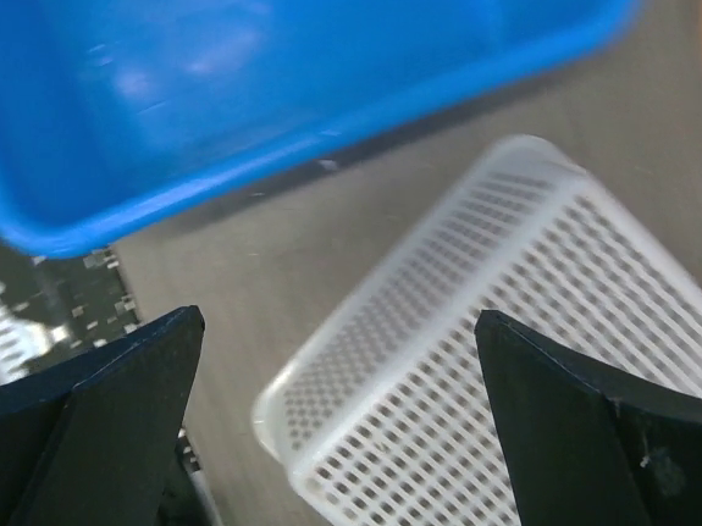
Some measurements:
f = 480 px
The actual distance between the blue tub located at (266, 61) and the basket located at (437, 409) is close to 0.287 m.
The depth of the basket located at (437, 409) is 0.286 m.
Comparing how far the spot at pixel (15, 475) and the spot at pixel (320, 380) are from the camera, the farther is the spot at pixel (320, 380).
